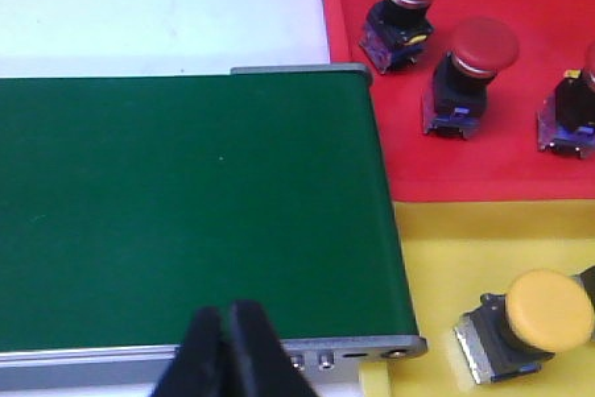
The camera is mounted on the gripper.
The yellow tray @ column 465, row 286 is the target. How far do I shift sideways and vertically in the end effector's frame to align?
The gripper should go 0.134 metres to the right and 0.119 metres down.
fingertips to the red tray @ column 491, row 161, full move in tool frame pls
In the end effector's own frame, reaching the red tray @ column 491, row 161 takes a move of 0.166 metres to the right, 0.065 metres down and 0.297 metres forward.
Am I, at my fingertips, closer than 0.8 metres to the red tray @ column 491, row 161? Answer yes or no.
Yes
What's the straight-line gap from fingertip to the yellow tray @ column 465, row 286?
The yellow tray @ column 465, row 286 is 0.294 metres away.
